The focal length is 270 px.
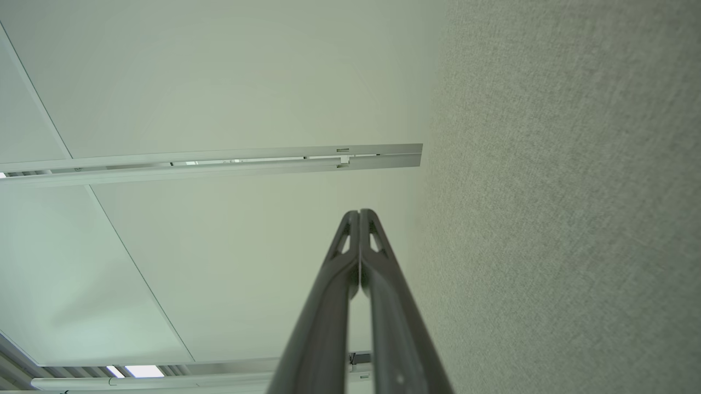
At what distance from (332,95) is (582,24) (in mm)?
615

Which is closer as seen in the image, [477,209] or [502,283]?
[502,283]

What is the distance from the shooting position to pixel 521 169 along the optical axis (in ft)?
0.595

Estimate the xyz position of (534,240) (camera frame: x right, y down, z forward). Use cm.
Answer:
(11.8, 2.9, 17.1)

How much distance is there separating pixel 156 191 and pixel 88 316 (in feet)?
2.374

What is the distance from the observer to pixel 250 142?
2.489 ft

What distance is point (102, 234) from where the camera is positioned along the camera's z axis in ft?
2.739

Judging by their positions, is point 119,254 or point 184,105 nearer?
point 184,105

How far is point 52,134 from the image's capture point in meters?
0.708

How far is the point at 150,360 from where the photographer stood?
3.938ft

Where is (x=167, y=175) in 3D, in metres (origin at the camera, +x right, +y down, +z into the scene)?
(-0.518, -0.059, 0.763)

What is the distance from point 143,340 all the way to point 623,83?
157.5 cm

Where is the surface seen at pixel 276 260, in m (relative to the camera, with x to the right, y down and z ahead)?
(-0.255, 0.226, 0.949)

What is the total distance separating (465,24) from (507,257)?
0.219 metres

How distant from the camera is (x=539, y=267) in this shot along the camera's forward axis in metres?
0.168

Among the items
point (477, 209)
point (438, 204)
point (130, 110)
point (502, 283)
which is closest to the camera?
point (502, 283)

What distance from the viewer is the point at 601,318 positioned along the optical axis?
12.8 centimetres

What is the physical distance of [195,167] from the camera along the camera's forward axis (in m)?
0.763

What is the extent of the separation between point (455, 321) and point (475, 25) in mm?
292

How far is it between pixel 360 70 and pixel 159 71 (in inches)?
19.67

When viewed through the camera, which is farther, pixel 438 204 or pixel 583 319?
pixel 438 204

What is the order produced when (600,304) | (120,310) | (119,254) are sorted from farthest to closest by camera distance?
(120,310), (119,254), (600,304)

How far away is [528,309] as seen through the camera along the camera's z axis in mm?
178
